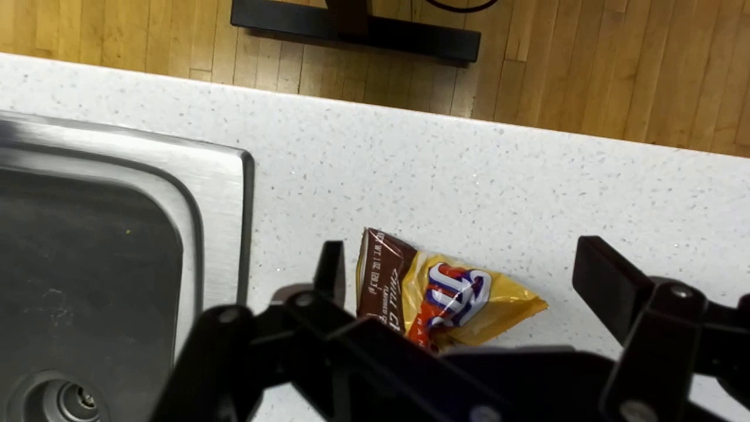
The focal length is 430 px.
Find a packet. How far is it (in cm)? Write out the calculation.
Pixel: (449, 302)
Opposite edges: (356, 272), (510, 327)
Span in the image = sqrt((510 - 356)**2 + (327 - 272)**2) = 164 px
Actual span ~ 10.3 cm
Depth = focal length * actual span / span in the image = 430 * 10.3 / 164 = 27.0 cm
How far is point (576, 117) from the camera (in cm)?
113.8
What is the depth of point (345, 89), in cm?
114.5
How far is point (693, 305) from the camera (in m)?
0.10
